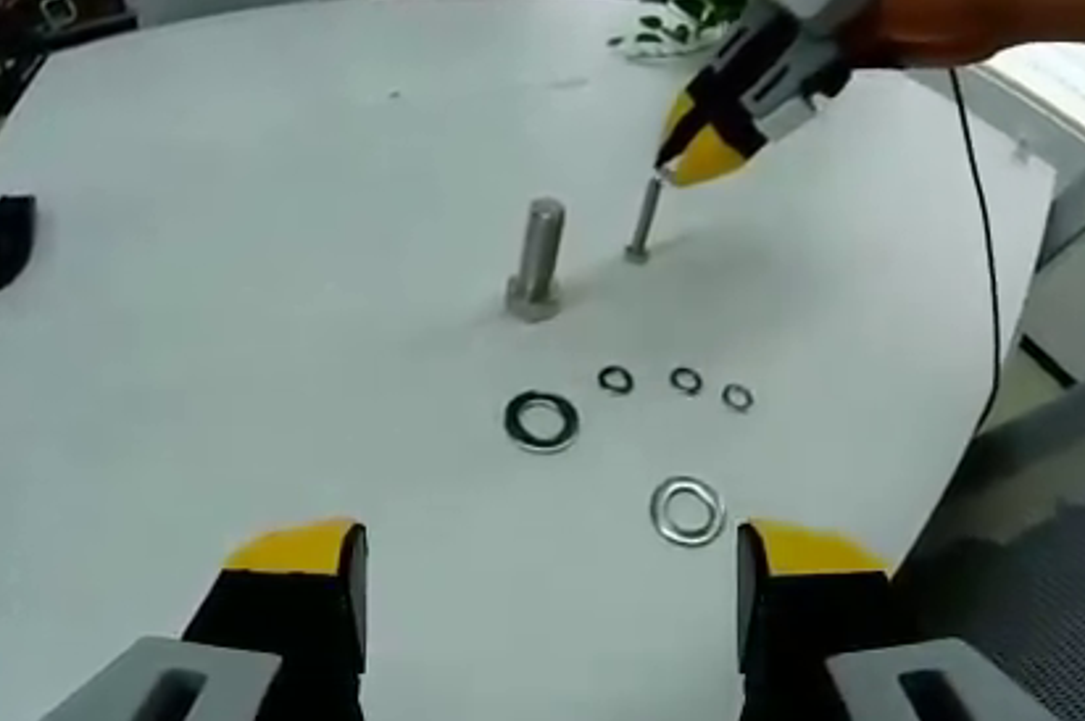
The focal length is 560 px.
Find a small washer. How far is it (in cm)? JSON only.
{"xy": [522, 403], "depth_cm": 26.9}
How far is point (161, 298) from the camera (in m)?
0.281
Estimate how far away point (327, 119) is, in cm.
49.6
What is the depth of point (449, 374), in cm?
27.7
